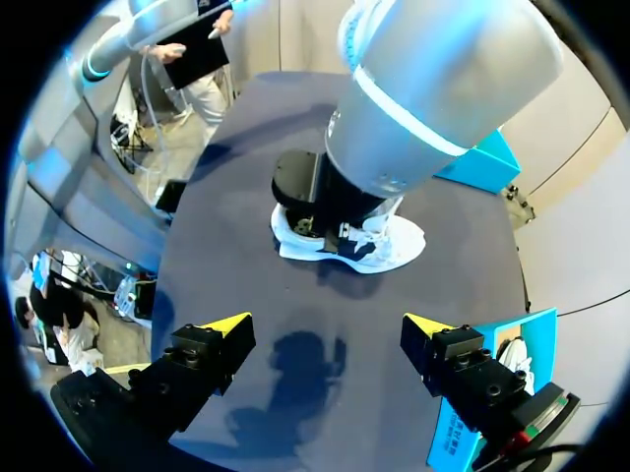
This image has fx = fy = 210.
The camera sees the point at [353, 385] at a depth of 31.4 centimeters.
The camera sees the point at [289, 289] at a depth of 37.2 centimeters.
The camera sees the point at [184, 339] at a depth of 6.1 centimeters.
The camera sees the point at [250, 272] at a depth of 37.6 centimeters.
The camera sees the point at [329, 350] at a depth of 33.7 centimeters.
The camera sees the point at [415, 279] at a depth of 39.7 centimeters.
